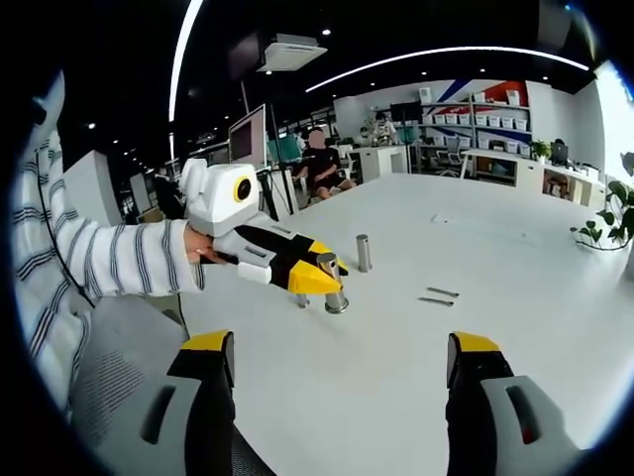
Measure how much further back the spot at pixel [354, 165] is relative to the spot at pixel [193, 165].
351.9 centimeters
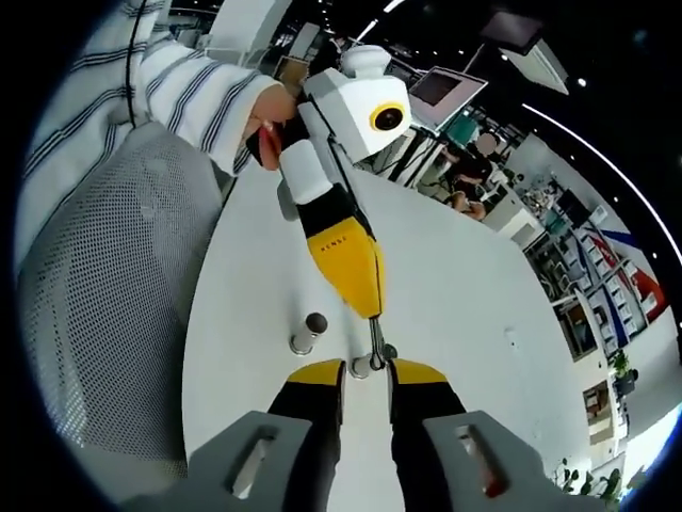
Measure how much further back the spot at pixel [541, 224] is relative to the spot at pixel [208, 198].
263.2 centimeters
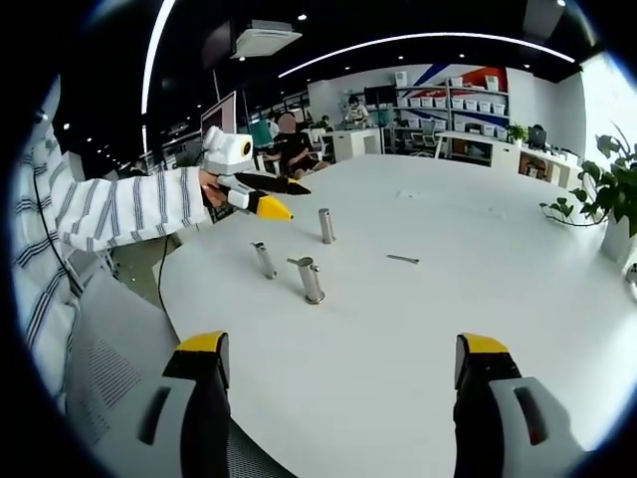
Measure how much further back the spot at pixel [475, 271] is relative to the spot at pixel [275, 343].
4.1 centimeters
